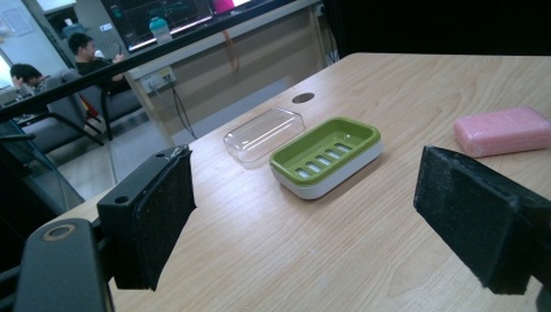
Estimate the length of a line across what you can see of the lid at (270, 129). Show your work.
Physical size ≈ 13.5 cm
Edge pixels: (230, 152), (298, 114)
Size in pixels = √((298 − 230)² + (152 − 114)²) = 78 px
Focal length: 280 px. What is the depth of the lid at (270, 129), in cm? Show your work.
Distance from the camera = focal length × physical size / size in pixels = 280 × 13.5 / 78 = 48.5 cm
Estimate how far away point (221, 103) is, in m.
1.71
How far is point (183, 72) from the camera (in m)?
1.55
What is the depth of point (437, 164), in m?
0.09
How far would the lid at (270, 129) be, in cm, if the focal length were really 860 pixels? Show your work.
Distance from the camera = focal length × physical size / size in pixels = 860 × 13.5 / 78 = 148.8 cm
